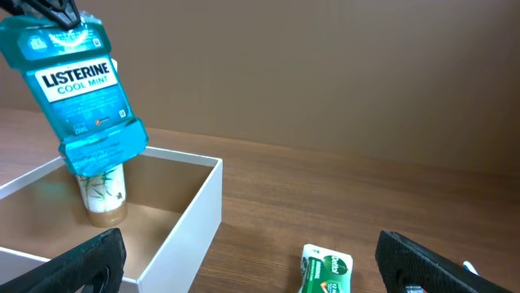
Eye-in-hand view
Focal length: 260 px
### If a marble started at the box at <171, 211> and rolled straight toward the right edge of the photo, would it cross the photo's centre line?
yes

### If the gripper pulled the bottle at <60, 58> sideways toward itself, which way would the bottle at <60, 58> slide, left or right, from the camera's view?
right

